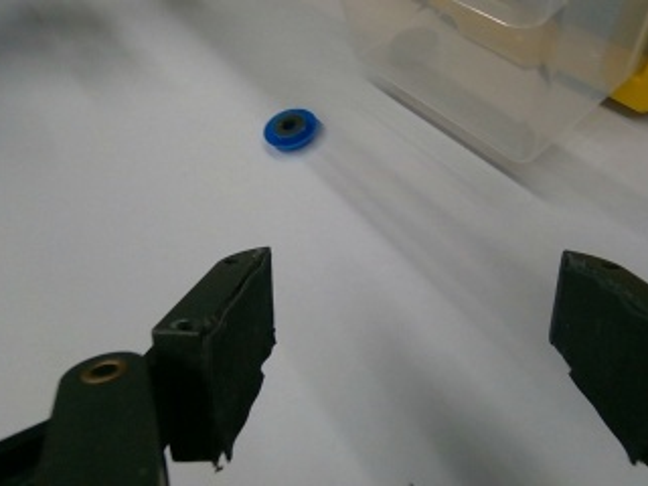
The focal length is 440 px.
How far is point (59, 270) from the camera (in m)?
0.215
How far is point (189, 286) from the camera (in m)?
0.198
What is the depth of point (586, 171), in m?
0.200
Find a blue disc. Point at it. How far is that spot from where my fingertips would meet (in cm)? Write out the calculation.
Where the fingertips would meet: pixel (404, 268), depth ≈ 11.2 cm
Blue disc: pixel (290, 128), depth ≈ 24.3 cm
Forward = object depth − fingertip depth = 24.3 − 11.2 = 13.1 cm
Right of the fingertips ≈ -5.3 cm
Down from the fingertips ≈ -7.0 cm
Total distance = √(forward² + right² + down²) = √(13.1² + (-5.3)² + (-7.0)²) = 15.8 cm
